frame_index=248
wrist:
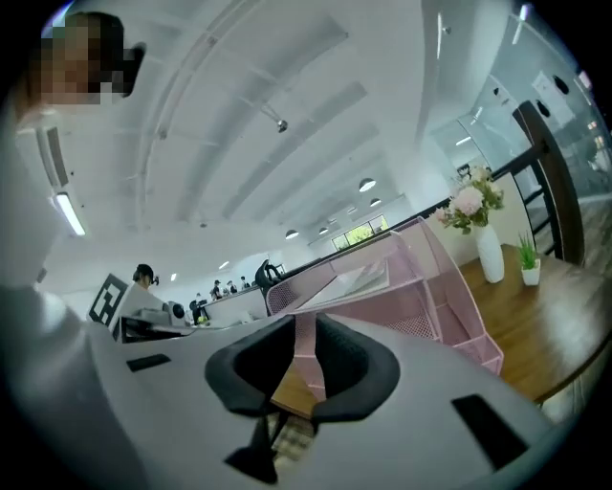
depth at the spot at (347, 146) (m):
3.57
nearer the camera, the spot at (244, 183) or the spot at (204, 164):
spot at (204, 164)
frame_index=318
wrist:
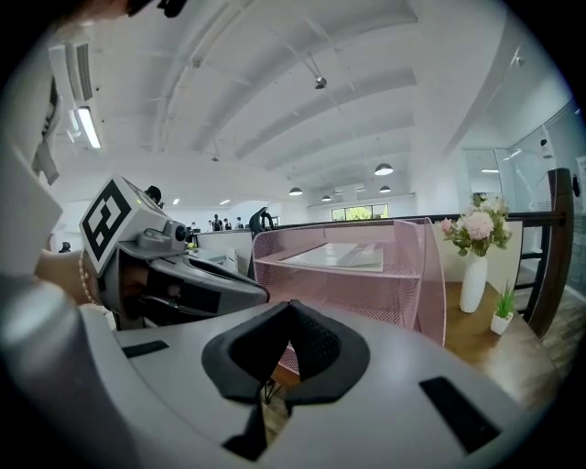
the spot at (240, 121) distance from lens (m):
2.71
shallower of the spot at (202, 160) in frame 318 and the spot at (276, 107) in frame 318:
spot at (276, 107) in frame 318
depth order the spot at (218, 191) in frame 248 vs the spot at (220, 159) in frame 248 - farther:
spot at (218, 191) in frame 248
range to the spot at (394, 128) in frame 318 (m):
2.72
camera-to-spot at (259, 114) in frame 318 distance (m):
2.59
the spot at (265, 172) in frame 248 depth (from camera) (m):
3.52
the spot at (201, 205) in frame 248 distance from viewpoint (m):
3.46
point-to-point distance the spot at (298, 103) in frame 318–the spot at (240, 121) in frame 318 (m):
1.43
